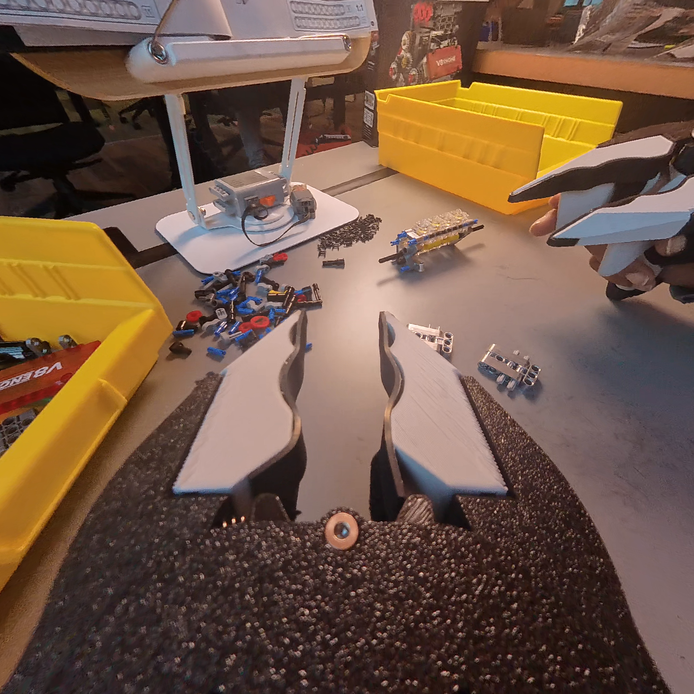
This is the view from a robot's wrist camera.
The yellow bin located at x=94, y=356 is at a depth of 16.6 cm.
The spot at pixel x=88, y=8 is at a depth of 16.1 cm.
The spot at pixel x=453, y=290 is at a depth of 29.4 cm.
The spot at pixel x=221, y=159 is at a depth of 157.8 cm.
